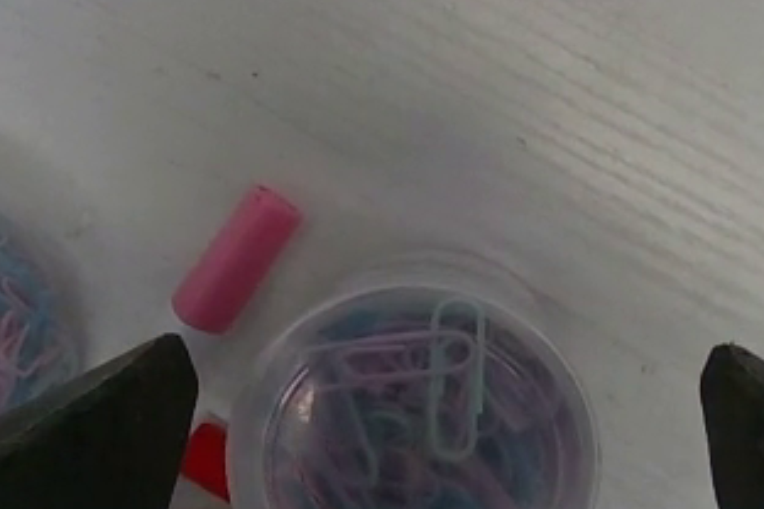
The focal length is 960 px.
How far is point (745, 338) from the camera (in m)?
0.203
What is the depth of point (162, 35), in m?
0.193
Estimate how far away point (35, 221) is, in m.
0.197
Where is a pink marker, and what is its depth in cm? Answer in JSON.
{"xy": [243, 253], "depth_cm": 19.5}
